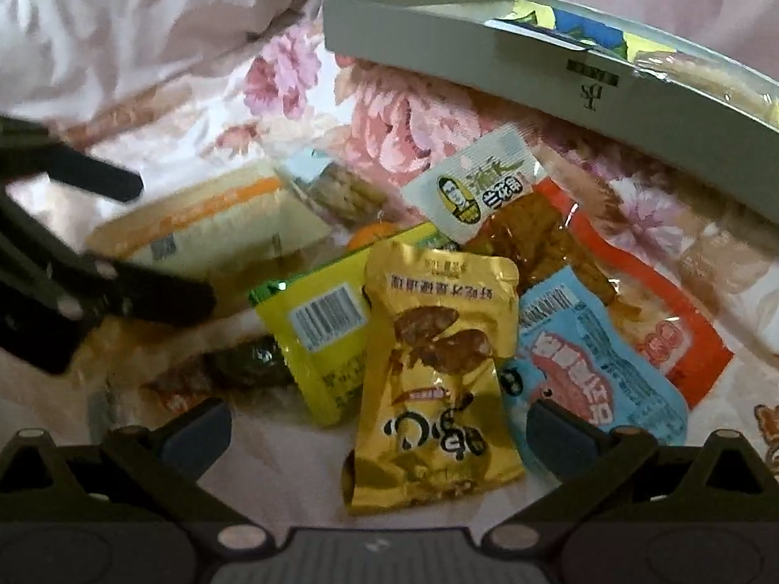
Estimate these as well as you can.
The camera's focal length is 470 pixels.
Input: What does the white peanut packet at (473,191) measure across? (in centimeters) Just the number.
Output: 3.4
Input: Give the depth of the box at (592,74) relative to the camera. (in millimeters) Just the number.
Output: 161
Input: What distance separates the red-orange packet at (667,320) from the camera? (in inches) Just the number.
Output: 7.2
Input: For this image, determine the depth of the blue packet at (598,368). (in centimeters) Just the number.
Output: 15.6
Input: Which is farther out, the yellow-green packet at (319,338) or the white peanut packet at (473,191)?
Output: white peanut packet
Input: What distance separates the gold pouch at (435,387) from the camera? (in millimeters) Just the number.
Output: 159
